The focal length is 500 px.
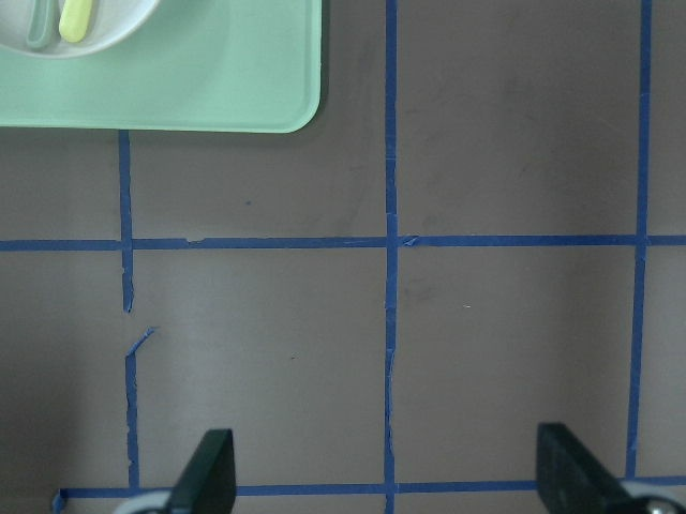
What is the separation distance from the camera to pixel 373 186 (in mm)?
458

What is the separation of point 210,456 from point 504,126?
1.357 feet

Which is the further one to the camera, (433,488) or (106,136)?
(433,488)

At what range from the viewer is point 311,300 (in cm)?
46.4

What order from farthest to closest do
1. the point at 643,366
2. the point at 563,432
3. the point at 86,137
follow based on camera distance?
the point at 643,366 > the point at 86,137 > the point at 563,432

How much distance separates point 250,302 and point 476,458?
26.4 cm

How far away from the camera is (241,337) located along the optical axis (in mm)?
465

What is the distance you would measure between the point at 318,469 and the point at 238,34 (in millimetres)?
410

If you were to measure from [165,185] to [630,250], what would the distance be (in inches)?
17.20

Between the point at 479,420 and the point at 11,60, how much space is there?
1.778ft

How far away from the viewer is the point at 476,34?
45.0 centimetres

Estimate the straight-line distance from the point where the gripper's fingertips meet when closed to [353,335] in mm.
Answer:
308

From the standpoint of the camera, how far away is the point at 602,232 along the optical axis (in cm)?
46.7

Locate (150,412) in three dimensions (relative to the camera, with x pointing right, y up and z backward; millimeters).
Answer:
(-182, -145, -467)

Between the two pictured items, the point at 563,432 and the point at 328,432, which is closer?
the point at 563,432

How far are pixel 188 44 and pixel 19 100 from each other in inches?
6.26

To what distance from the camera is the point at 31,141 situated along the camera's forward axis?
0.45 m

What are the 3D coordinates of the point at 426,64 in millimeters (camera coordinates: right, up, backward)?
(74, 176, -451)

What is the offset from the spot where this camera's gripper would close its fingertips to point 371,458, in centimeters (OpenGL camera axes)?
(1.4, -13.4, -31.6)

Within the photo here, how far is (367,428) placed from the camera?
47.4 cm

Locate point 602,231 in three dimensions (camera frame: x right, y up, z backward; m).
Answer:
(0.243, 0.025, -0.467)

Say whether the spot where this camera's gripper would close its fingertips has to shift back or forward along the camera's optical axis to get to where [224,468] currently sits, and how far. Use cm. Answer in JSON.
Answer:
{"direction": "back", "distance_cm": 2.6}

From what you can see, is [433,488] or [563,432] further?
[433,488]

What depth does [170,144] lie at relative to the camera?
45.0 centimetres

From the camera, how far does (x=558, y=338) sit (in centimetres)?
47.3

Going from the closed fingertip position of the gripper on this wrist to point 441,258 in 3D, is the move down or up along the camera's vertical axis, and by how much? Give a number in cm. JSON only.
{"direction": "up", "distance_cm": 5.8}

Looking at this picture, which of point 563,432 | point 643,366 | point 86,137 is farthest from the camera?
point 643,366
